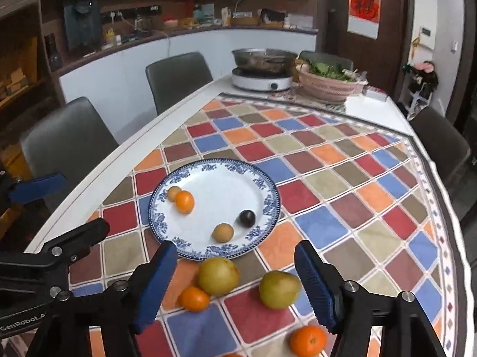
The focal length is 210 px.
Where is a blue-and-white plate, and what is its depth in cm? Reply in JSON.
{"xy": [225, 187], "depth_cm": 37.9}
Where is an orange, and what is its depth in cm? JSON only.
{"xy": [308, 340], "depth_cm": 17.1}
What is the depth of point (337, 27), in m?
1.531
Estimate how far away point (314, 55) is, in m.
1.053
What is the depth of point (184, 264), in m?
0.276
